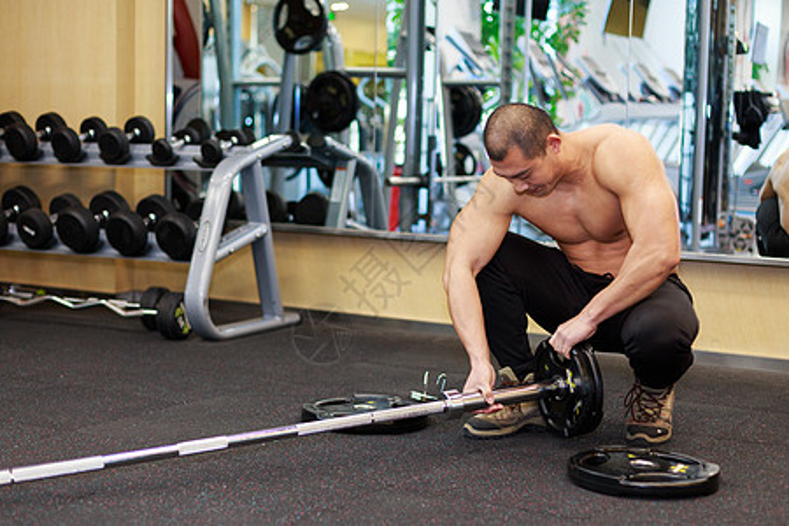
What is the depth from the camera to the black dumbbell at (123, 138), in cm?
392.0
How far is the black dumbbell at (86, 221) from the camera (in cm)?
390.6
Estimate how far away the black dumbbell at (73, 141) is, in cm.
400.4
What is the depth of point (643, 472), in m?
1.982
